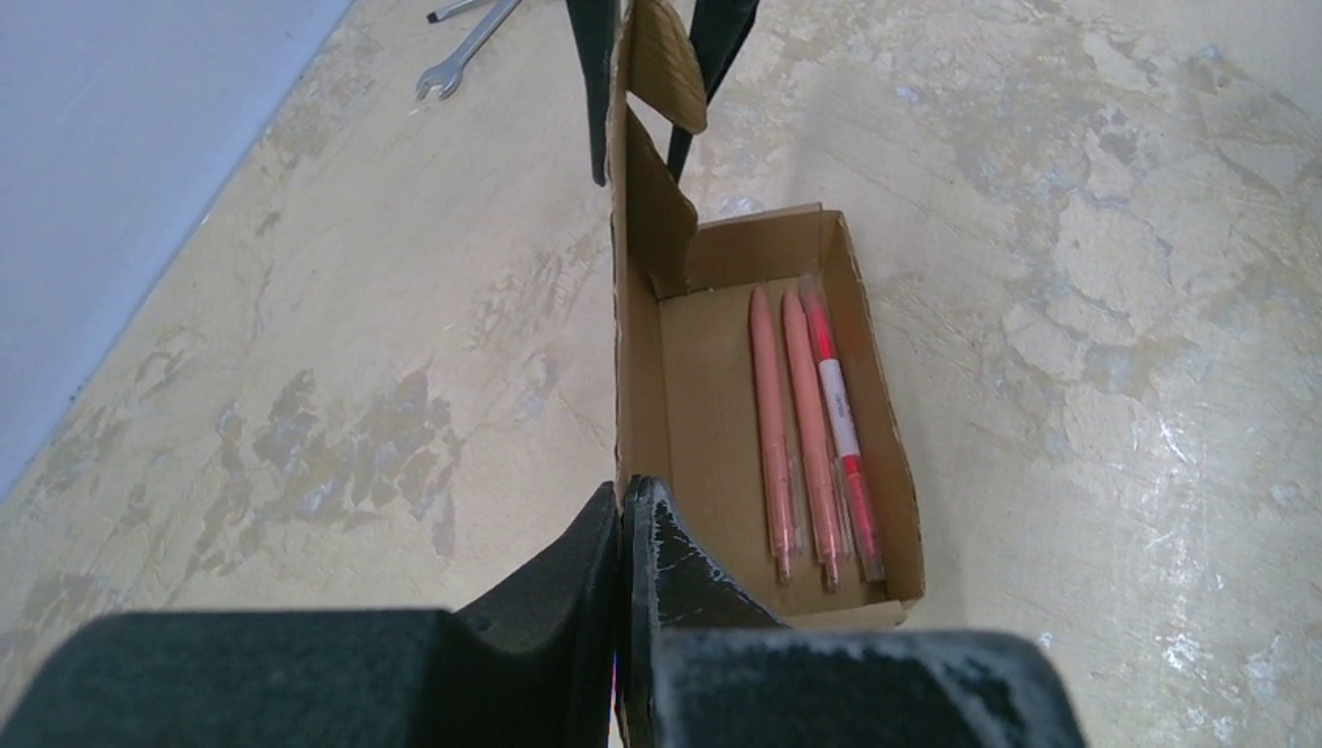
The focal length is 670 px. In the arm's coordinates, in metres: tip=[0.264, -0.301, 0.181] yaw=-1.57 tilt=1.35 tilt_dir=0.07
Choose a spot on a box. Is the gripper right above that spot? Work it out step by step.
Box: pixel (691, 265)
Going straight down, the gripper lands at: (765, 612)
Gap right in the picture ≈ -0.018 m
Gap up in the picture ≈ 0.159 m
Picture right, in the arm's axes = (cos(yaw), sin(yaw)) = (cos(-1.57), sin(-1.57)) = (0.001, -1.000)
Picture up, in the arm's axes = (-sin(yaw), cos(yaw)) = (1.000, 0.001)
Move = gap right * picture right + gap up * picture up = -0.018 * (0.001, -1.000) + 0.159 * (1.000, 0.001) = (0.159, 0.018) m
New position = tip + move = (0.264, -0.301) + (0.159, 0.018) = (0.423, -0.283) m
Length of the move = sqrt(0.159^2 + 0.018^2) = 0.160 m
Lined up (within 0.02 m)? 0.160 >= 0.02, so no
